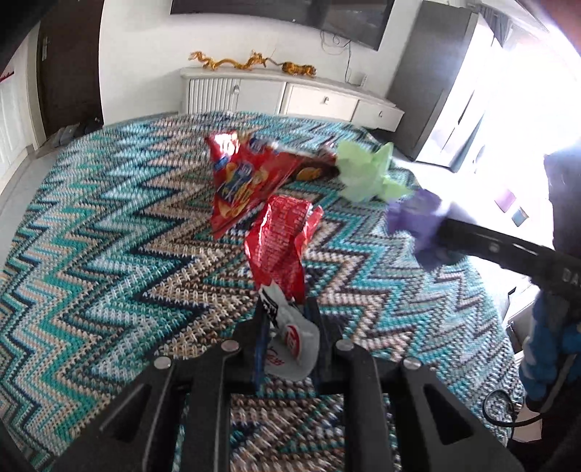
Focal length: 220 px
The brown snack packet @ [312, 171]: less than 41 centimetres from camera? yes
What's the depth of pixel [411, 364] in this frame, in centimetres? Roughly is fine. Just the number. 6
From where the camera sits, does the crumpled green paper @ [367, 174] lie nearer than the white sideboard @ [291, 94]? yes
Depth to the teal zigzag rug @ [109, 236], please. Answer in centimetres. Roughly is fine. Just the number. 15
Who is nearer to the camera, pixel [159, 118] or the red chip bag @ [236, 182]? red chip bag @ [236, 182]
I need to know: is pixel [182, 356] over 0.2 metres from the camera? no
